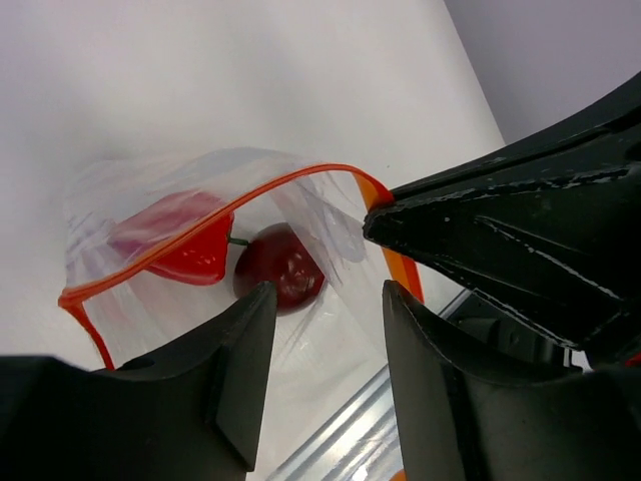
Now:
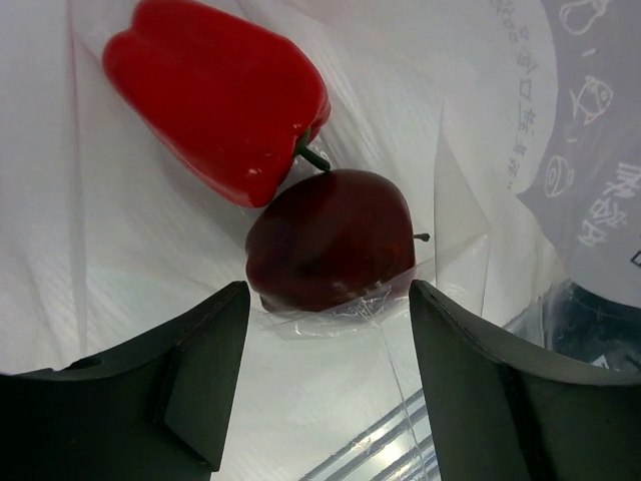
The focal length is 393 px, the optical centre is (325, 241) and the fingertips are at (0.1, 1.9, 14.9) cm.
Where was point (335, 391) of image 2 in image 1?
[286, 397]
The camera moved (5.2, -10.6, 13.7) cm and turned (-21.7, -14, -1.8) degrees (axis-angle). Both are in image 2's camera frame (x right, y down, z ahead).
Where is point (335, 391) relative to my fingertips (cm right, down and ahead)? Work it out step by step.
In image 1: (286, 397)
Lens distortion: small
Corrected for the turn = (286, 397) rotated by (21.7, 14, 1.8) degrees = (381, 241)
Disparity in y = 241 - 391 = -150 px
Pixels from centre = 241 - 241 = 0 px
Depth = (focal length × move down - pixels from centre × move ahead) / disparity = (393 × (-10.6) - 0 × 13.7) / (-150) = (-4165.8 - 0) / (-150) = -4165.8 / (-150) = 27.8 cm
Right of the camera = (x - centre x) × depth / focal length = (335 - 325) × 27.8 / 393 = 0.7 cm
Down from the camera = (y - centre y) × depth / focal length = (391 - 241) × 27.8 / 393 = 10.6 cm
From the fingertips = (right, down, depth) - fingertips = (0.7, 10.6, 27.8) - (0.1, 1.9, 14.9) = (0.6, 8.7, 12.9) cm
Between the fingers? no
